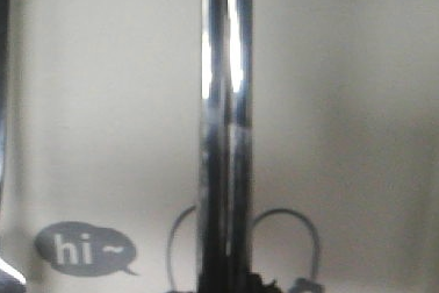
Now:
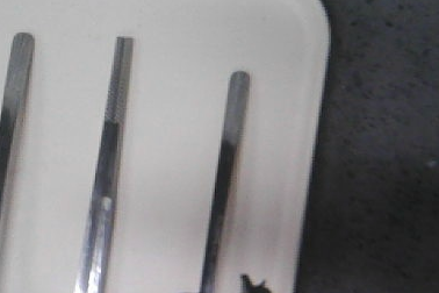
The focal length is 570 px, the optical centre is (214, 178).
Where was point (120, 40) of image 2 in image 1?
out of view
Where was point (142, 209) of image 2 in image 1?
hidden
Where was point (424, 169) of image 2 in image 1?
out of view
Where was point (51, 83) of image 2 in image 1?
out of view
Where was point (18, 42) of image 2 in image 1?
out of view
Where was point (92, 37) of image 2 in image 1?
out of view
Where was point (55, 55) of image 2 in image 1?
out of view
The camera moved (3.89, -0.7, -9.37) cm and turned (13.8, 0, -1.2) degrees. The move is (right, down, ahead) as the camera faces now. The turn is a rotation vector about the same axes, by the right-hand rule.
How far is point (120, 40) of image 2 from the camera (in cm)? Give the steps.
Same point in image 1: out of view, so can't triangulate
Depth by eye ≈ 26.6 cm
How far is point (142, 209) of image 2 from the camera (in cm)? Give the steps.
Same point in image 1: hidden, so can't triangulate
Depth by eye ≈ 26.6 cm
